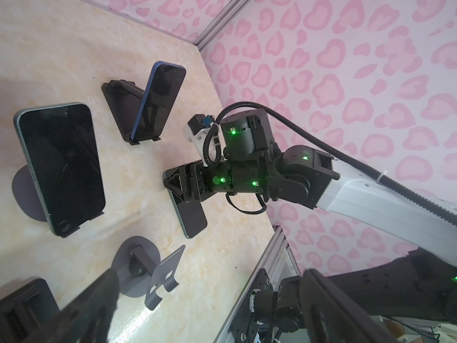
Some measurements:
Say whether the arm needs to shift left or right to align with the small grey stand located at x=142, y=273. left
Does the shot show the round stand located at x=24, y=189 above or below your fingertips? above
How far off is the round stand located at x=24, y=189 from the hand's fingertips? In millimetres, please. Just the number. 284
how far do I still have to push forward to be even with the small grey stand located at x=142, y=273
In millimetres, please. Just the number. 155
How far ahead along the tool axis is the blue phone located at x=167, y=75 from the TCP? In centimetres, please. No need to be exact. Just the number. 29
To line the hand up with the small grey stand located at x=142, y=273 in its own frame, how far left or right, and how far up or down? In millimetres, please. left: 107, down: 200
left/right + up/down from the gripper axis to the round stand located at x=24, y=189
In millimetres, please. left: 235, down: 47
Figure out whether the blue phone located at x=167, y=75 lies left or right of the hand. left
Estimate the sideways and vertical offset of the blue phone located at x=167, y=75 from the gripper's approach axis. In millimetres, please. left: 63, up: 72
